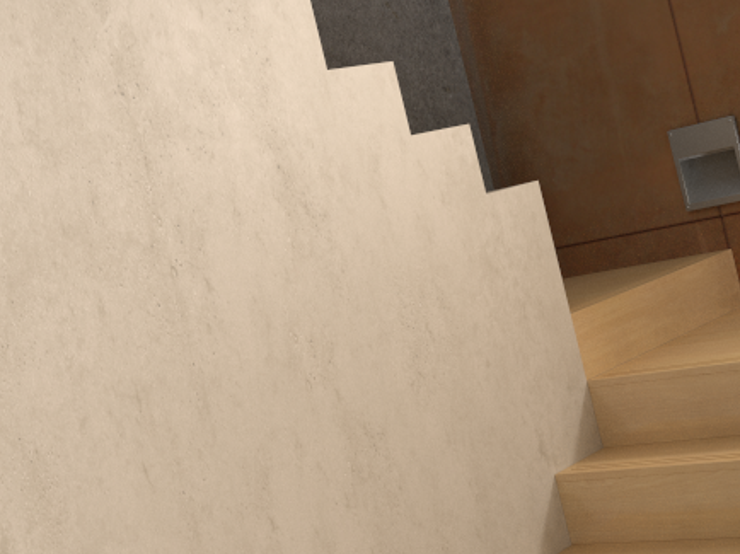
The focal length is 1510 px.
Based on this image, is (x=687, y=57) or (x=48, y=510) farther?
(x=687, y=57)

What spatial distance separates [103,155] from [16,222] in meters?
0.25

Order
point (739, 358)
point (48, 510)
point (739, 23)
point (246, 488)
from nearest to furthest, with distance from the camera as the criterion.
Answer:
point (48, 510) → point (246, 488) → point (739, 358) → point (739, 23)

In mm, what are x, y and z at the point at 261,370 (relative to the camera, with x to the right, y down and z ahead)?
(-220, 189, 3060)

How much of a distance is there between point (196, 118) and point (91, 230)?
1.27 ft

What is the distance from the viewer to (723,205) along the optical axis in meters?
4.76

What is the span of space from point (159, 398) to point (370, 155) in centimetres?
89

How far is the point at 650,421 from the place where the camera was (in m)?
3.91

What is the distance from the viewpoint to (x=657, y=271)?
4.59 m

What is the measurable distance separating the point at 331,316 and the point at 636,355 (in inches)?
50.1

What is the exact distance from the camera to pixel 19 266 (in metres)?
2.63

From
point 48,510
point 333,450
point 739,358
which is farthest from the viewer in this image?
point 739,358

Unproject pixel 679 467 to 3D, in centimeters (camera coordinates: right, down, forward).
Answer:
(72, 45, 360)

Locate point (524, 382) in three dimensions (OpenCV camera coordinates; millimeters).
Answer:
(380, 260, 3777)

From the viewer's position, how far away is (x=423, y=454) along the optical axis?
11.2ft

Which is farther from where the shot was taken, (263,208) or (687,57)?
(687,57)

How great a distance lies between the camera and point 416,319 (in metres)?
3.48

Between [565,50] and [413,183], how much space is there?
1619mm

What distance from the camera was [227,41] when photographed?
313 cm

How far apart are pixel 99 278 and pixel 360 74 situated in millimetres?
967

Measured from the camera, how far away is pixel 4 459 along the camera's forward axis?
2.54 metres

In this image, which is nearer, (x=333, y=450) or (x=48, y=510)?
(x=48, y=510)

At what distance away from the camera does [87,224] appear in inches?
109
